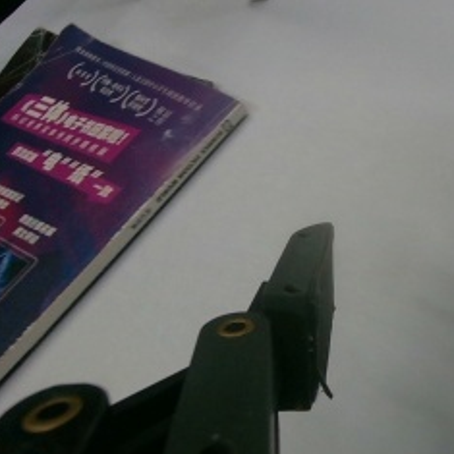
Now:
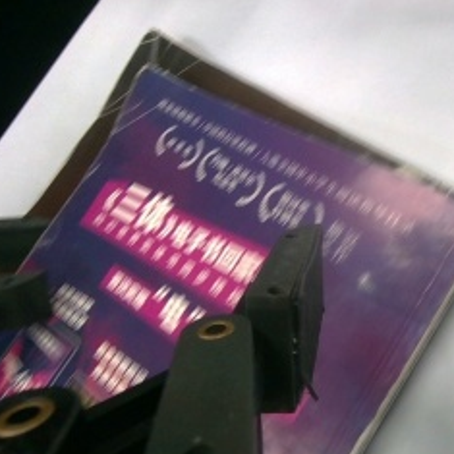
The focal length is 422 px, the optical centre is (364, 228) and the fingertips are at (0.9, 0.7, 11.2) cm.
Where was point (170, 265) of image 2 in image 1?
[59, 137]
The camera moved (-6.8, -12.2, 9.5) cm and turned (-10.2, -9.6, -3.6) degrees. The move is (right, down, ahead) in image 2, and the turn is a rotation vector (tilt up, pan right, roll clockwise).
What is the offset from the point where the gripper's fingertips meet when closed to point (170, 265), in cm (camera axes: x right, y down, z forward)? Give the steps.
Same point in image 1: (59, 137)
Lens distortion: small
With the camera's turn undone = (59, 137) rotated by (10.2, 9.6, 3.6) degrees = (150, 51)
Parallax in y = 51 - 265 = -214 px
Pixels from centre = 51 - 228 = -177 px
Depth = (focal length · move down - pixels from centre · move ahead) / parallax = (422 · (-12.2) - (-177) · 9.5) / (-214) = (-5148.4 - (-1681.5)) / (-214) = -3466.9 / (-214) = 16.2 cm
Right of the camera = (x - centre x) · depth / focal length = (170 - 364) · 16.2 / 422 = -7.4 cm
Down from the camera = (y - centre y) · depth / focal length = (265 - 228) · 16.2 / 422 = 1.4 cm
From the fingertips = (right, down, depth) - fingertips = (-7.4, 1.4, 16.2) - (0.9, 0.7, 11.2) = (-8.3, 0.7, 5.0) cm
Would the fingertips close on that exact spot? no
